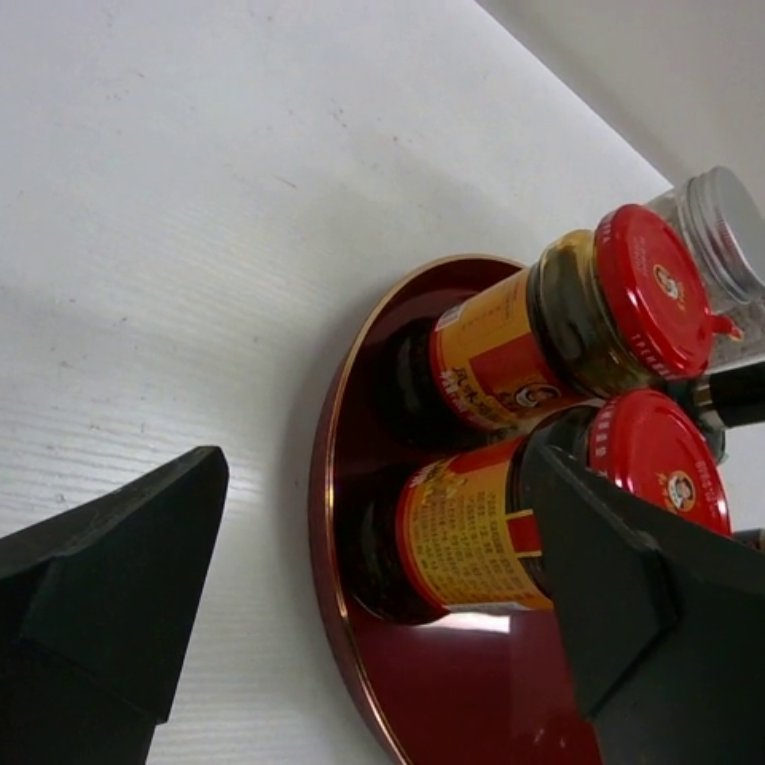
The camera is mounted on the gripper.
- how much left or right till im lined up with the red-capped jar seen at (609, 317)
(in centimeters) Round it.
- right: 8 centimeters
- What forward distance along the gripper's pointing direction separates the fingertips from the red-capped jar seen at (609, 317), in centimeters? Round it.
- 7 centimeters
